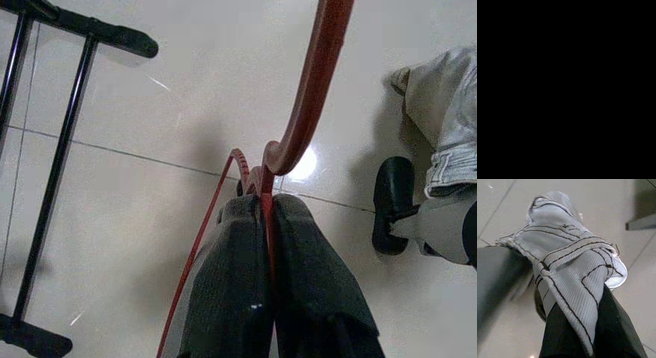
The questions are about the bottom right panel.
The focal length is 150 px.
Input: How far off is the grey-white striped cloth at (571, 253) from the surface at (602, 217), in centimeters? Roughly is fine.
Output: 56
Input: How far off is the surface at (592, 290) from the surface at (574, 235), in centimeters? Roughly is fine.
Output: 7
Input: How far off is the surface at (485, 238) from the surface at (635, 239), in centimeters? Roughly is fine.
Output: 59
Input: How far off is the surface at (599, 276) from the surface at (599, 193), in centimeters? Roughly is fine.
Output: 59
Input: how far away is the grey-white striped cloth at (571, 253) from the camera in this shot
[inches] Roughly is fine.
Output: 3
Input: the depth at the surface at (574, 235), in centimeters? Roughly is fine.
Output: 12
